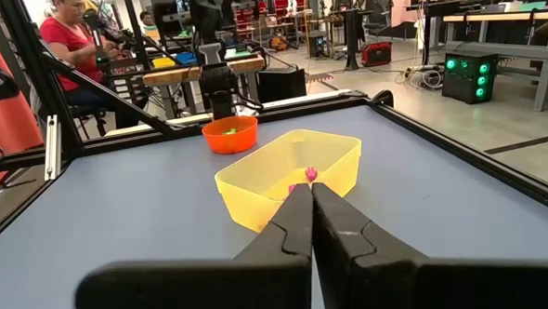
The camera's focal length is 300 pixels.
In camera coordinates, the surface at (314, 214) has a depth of eight centimetres.
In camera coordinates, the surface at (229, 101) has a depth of seventy-three centimetres.
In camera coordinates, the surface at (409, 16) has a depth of four hundred seventy-nine centimetres.
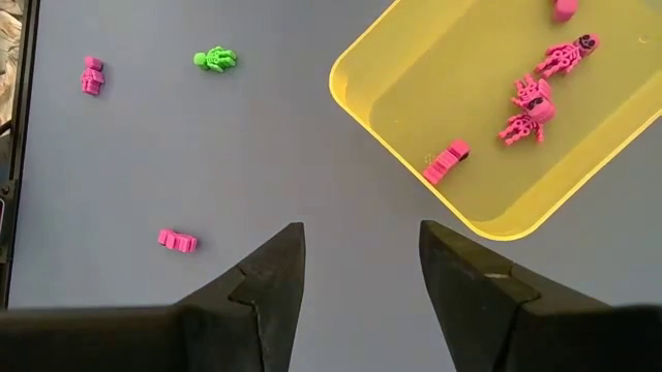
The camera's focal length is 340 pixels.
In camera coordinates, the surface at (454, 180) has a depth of twenty-one centimetres.
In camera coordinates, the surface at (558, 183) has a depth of seventeen centimetres.
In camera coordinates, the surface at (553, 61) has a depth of twenty centimetres.
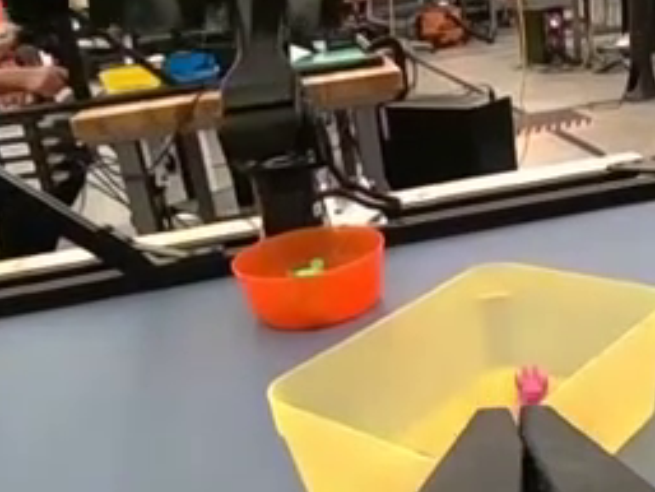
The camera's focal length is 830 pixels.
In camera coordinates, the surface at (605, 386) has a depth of thirty-seven centimetres.
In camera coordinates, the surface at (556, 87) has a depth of five hundred twenty-three centimetres.
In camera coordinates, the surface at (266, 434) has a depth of forty-eight centimetres.
